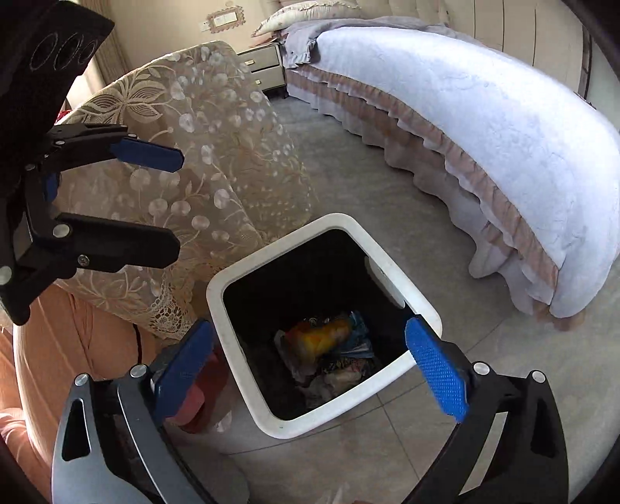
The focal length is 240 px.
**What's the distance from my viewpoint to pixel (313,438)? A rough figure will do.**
14 in

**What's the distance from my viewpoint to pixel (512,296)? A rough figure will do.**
16 in

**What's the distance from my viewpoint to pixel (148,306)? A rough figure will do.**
9 in

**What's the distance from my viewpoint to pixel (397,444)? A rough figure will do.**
13 in

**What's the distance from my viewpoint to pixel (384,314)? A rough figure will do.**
12 in

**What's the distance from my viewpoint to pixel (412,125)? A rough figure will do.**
20 in

